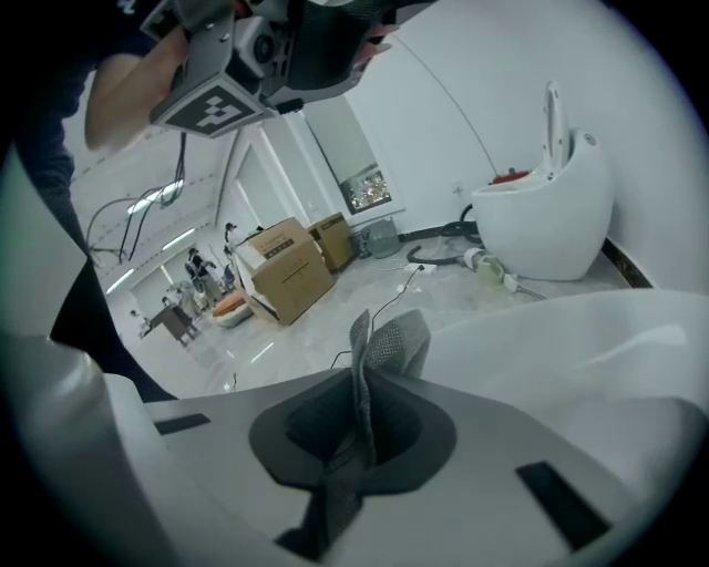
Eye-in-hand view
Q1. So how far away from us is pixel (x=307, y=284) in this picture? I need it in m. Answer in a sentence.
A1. It's 1.32 m away.

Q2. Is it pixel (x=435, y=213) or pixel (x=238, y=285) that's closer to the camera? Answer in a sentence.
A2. Pixel (x=238, y=285) is in front.

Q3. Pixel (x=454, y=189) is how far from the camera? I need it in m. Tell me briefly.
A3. 1.24 m or so.

